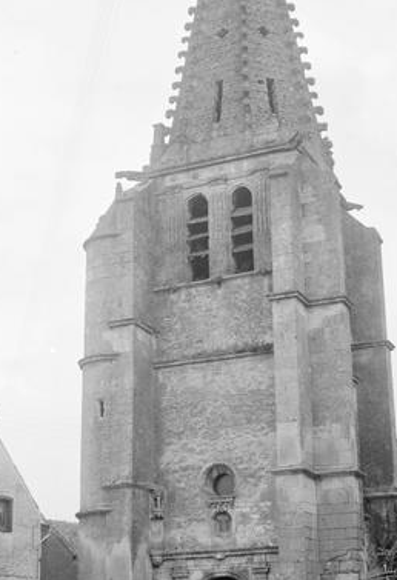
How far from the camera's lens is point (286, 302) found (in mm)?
27222

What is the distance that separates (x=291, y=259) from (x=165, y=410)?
538 cm

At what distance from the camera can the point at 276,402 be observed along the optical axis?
26.6 meters

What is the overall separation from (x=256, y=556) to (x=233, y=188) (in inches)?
414

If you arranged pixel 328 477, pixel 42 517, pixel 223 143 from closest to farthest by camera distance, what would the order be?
pixel 328 477, pixel 223 143, pixel 42 517

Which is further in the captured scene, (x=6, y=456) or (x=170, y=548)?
(x=6, y=456)

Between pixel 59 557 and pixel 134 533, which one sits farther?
pixel 59 557

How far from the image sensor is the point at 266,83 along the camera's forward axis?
1323 inches

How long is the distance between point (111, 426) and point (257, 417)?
12.7 feet

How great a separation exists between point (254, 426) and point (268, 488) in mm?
1652

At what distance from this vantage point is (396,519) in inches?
1083

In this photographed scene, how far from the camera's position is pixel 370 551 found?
26.6m

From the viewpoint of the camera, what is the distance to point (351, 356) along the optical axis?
93.1 feet

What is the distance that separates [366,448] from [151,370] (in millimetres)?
6345

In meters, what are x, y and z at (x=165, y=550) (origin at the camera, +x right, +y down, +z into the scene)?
(-0.86, 6.75, 27.14)

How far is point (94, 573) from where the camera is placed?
26.5 meters

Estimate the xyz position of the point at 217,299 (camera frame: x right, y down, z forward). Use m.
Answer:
(0.53, 0.26, 29.00)

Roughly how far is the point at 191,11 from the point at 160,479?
16.9 metres

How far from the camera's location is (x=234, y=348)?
28.2 metres

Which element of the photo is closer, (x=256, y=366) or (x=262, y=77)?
(x=256, y=366)

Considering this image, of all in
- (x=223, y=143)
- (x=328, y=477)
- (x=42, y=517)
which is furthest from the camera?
(x=42, y=517)

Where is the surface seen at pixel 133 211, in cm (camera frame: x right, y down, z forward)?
(-185, -222, 2982)

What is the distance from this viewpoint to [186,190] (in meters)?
30.9
